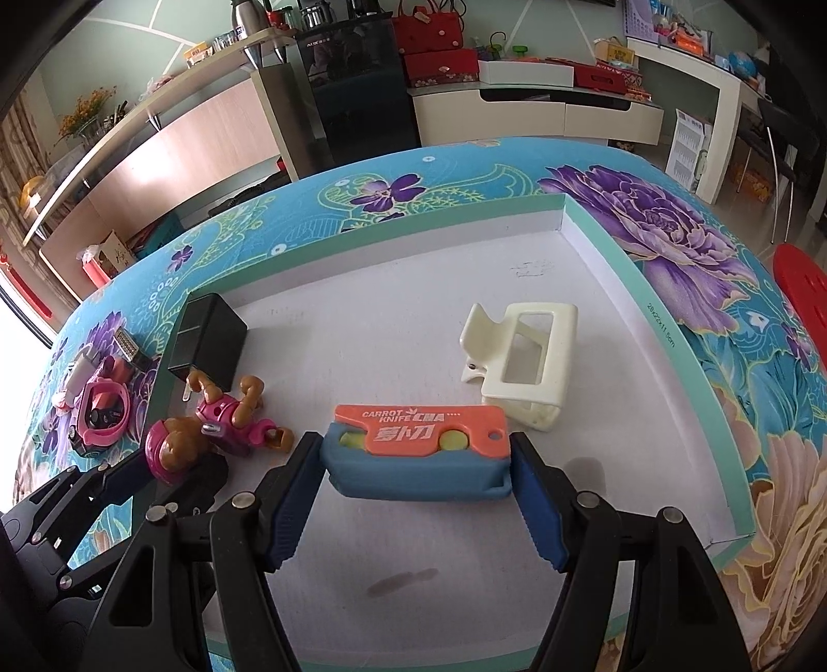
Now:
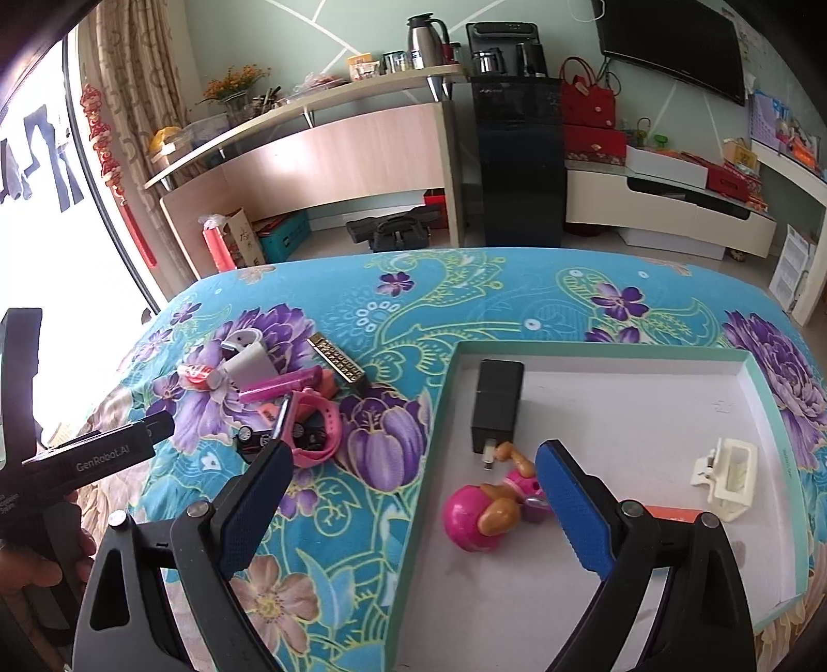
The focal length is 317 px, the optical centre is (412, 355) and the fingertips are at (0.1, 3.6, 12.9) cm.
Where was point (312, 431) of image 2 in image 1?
[105, 413]
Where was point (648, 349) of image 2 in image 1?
[398, 225]
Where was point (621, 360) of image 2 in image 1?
[360, 249]
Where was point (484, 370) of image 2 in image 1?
[187, 312]
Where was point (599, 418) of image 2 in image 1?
[328, 325]
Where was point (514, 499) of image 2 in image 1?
[192, 429]
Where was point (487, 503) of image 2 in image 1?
[164, 437]
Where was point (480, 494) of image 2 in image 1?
[163, 429]
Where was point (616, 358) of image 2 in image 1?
[354, 249]
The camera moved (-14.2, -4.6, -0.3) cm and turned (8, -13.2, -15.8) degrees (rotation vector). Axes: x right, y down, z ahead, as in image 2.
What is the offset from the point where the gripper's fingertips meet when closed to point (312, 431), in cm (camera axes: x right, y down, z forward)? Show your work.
Match in image 1: (105, 413)
Lens distortion: too large to triangulate
Depth by eye ≈ 21.3 cm
Right of the camera ≈ -7.1 cm
Down from the camera ≈ 5.4 cm
From the fingertips = (right, down, depth) - fingertips = (-7.1, 5.4, 21.3) - (0.1, 3.6, 12.9) = (-7.2, 1.8, 8.4) cm
Between the fingers? no
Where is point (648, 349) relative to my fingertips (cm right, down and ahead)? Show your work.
Match in image 1: (398, 225)
Lens distortion: too large to triangulate
Depth by eye ≈ 20.2 cm
Right of the camera ≈ 18.9 cm
Down from the camera ≈ -0.5 cm
From the fingertips = (right, down, depth) - fingertips = (18.9, -0.5, 20.2) - (0.1, 3.6, 12.9) = (18.8, -4.1, 7.3) cm
Between the fingers? no
